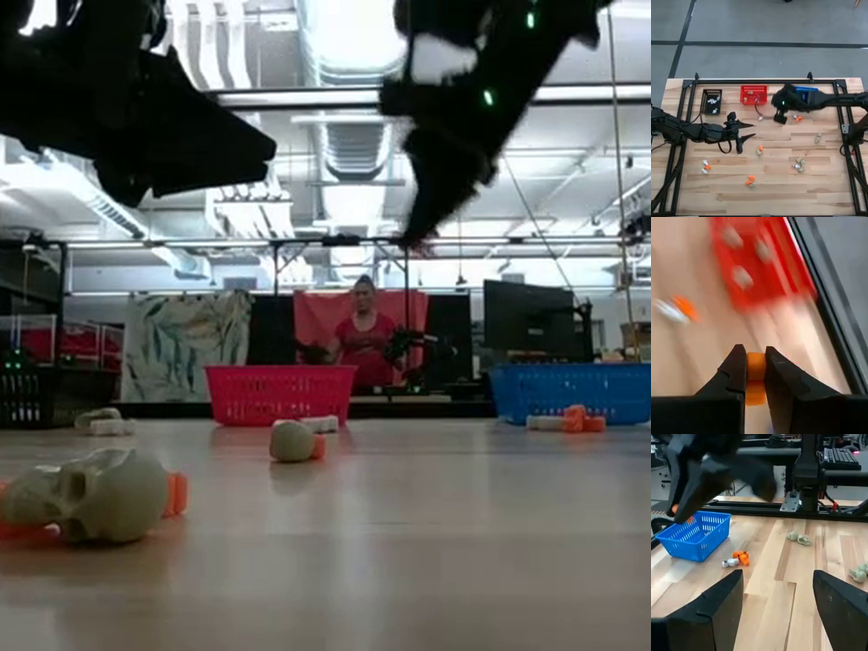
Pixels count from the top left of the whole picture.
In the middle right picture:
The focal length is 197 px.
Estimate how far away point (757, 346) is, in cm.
28.3
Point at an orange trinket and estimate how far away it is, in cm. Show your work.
Location: (756, 366)
Endpoints: (755, 352), (755, 406)
Apparent size = 406 - 352 = 54 px
Actual size: about 2.8 cm
Distance from the camera = focal length * actual size / apparent size = 197 * 2.8 / 54 = 10.2 cm
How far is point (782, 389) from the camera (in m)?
0.072
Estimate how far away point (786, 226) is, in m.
0.283
